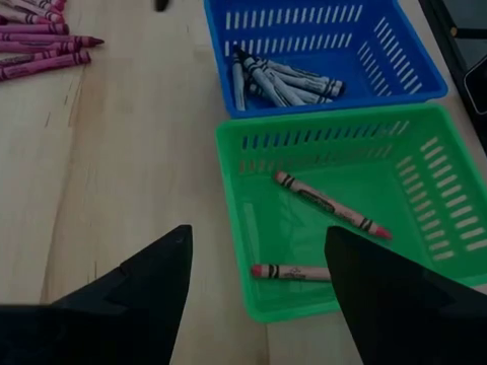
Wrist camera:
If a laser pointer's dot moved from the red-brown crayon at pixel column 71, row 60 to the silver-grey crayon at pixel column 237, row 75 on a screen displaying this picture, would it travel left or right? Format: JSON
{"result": "right"}
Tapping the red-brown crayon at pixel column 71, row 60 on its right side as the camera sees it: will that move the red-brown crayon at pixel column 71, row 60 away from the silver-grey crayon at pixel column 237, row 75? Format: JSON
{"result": "yes"}
